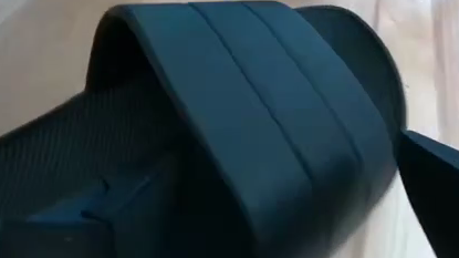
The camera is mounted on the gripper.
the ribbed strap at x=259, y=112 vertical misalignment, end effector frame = 0.9 cm up
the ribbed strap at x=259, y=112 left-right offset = 1.1 cm to the left
